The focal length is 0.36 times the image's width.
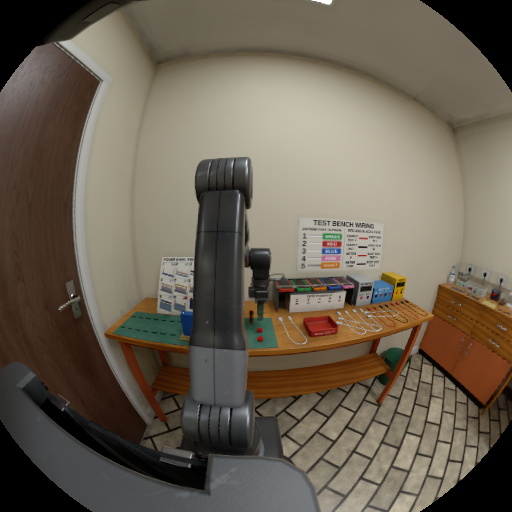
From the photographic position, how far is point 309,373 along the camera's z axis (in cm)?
100.0

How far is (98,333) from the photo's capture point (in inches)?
22.05

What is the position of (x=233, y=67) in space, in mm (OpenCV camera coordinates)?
(-149, -1245, 742)

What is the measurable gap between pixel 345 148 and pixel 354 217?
43.2 cm

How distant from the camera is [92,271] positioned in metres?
0.585

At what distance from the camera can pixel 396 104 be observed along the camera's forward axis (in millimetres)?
803

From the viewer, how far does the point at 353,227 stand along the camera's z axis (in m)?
0.974

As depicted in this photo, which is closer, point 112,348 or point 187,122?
point 112,348

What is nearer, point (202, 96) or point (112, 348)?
point (112, 348)

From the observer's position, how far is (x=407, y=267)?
1053 millimetres

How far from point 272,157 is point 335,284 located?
756mm

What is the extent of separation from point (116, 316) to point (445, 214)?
257.0cm

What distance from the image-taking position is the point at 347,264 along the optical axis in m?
1.014

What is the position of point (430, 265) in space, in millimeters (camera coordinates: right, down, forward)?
(1505, 82, 1069)

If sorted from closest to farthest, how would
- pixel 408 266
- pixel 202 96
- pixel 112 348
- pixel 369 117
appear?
pixel 112 348
pixel 202 96
pixel 369 117
pixel 408 266

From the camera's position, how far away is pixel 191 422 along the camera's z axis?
18.6cm

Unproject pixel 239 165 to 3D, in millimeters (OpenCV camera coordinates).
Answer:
(-27, -148, 274)

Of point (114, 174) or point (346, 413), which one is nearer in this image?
point (114, 174)

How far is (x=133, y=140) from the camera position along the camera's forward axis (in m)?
0.777

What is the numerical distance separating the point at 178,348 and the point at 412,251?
1588 mm

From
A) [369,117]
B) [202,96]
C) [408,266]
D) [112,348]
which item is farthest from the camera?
[408,266]

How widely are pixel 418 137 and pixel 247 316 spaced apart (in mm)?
1897

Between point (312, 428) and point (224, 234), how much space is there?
1.345 meters
